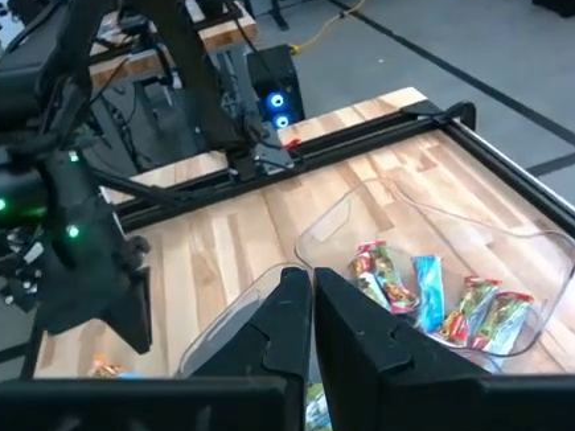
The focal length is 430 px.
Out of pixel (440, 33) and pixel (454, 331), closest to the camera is pixel (454, 331).
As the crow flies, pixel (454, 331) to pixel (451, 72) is 2.78 m.
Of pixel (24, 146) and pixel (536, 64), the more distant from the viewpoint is pixel (536, 64).
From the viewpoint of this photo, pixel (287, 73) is 2.12 m away.
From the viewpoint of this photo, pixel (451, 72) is 2.85 m away.
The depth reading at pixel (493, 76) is 2.69 m.
